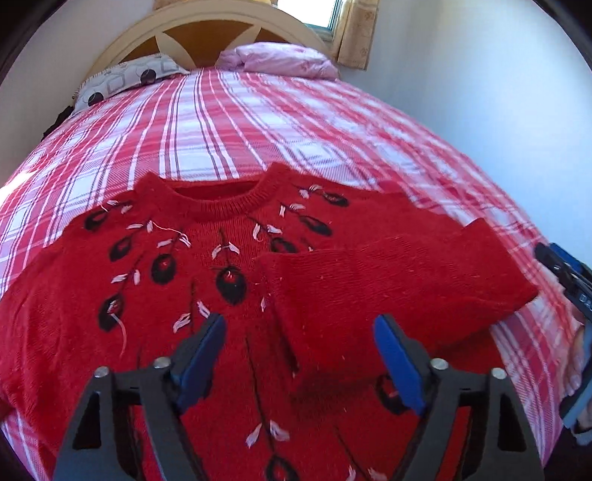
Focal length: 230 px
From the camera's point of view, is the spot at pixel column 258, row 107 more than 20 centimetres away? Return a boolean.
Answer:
True
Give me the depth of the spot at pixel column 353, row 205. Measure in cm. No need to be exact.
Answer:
24
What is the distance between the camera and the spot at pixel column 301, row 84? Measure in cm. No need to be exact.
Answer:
76
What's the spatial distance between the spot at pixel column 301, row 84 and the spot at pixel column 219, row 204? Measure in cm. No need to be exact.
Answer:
82
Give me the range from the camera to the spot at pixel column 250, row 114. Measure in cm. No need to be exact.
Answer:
42
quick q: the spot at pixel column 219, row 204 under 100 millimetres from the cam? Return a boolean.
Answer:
False
